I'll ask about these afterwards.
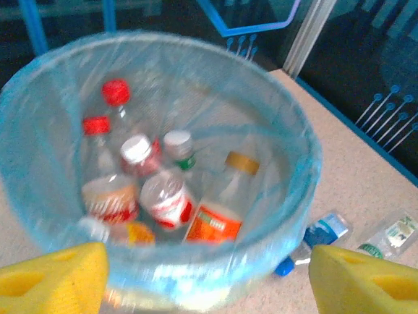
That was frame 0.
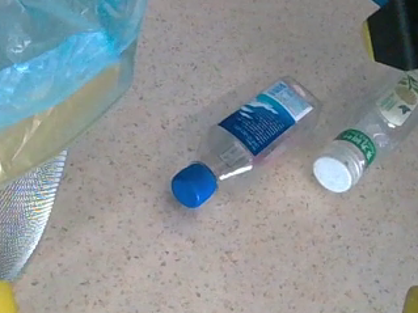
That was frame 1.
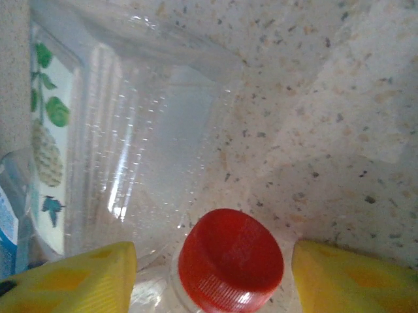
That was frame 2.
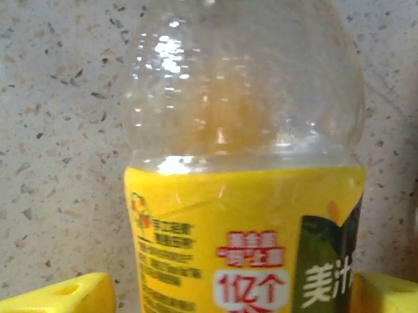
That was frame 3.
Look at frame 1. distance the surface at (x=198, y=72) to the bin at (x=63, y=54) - 383 millimeters
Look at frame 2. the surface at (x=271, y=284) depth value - 74 millimeters
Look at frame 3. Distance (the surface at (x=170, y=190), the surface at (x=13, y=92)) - 75 millimeters
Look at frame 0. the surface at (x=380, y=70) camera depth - 676 millimeters
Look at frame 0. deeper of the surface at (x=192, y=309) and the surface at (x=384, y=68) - the surface at (x=384, y=68)
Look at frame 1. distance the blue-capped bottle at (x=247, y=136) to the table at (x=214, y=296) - 125 millimeters
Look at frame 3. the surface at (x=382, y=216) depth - 139 millimeters
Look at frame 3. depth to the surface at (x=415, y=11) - 148 millimeters
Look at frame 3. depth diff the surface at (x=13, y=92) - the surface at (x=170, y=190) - 44 millimeters
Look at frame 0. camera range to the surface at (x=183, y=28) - 567 millimeters
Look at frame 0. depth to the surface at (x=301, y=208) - 209 millimeters
